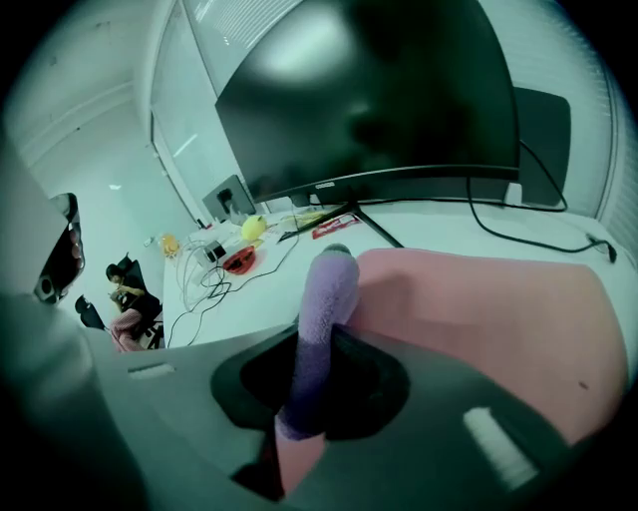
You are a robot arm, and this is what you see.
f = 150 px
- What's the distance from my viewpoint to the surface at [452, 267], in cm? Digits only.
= 17.0
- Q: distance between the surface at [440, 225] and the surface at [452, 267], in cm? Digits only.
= 12.0
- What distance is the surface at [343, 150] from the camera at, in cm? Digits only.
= 23.2
